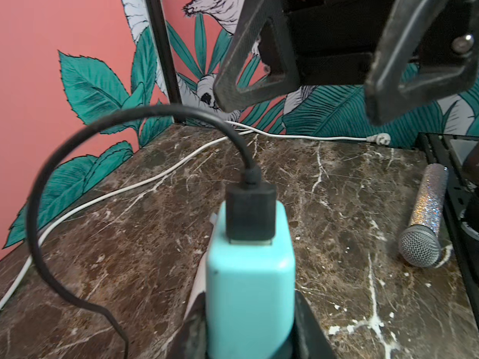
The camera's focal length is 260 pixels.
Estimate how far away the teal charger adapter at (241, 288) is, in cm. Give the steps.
Real span ≈ 2.5 cm
Opposite edges: (206, 289), (294, 288)
Apparent span = √((294 − 206)² + (289 − 288)²) = 88 px
Depth = focal length × real span ÷ apparent span = 260 × 2.5 ÷ 88 = 7.4 cm
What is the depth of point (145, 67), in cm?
77.0
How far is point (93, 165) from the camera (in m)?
0.643
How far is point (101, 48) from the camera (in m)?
0.631
